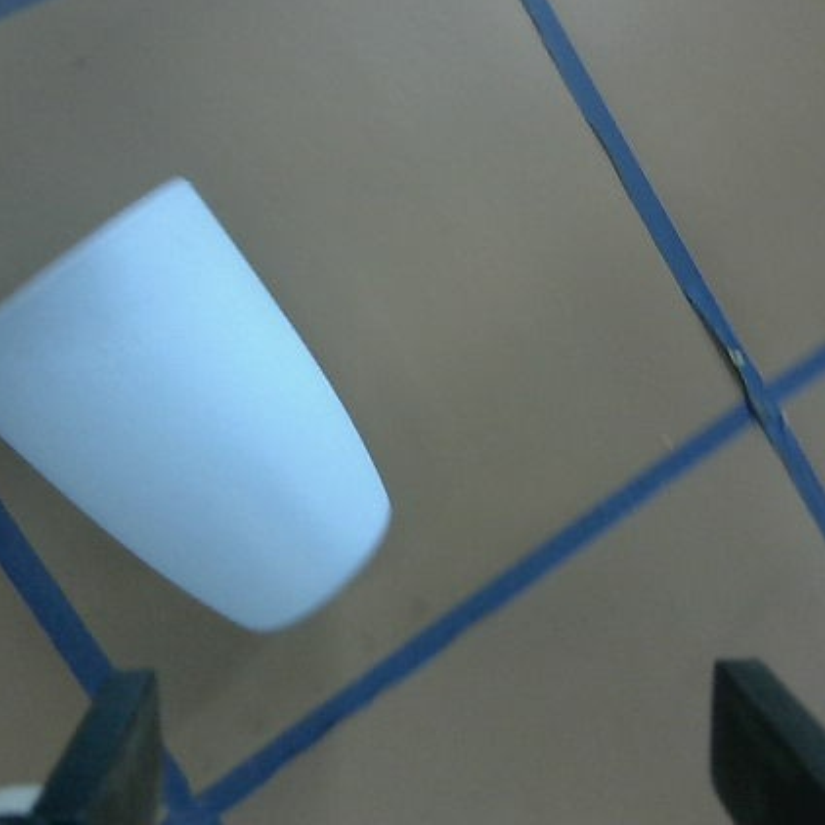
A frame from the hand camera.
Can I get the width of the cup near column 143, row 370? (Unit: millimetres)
69 mm

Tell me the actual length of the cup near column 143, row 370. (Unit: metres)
0.105 m

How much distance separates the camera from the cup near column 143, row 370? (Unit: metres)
0.206 m

